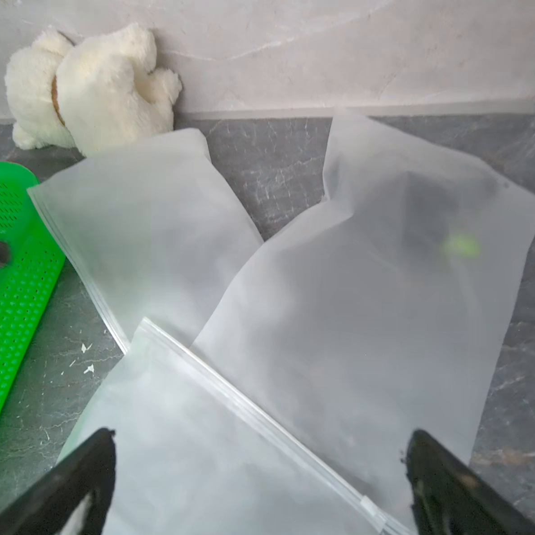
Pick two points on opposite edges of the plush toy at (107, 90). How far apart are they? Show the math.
Physical span ≈ 22.7 cm
Edges: (7, 96), (181, 86)
Apparent span = √((181 − 7)² + (96 − 86)²) = 174 px
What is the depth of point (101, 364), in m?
0.315
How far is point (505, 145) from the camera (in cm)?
36.7
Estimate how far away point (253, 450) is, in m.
0.262
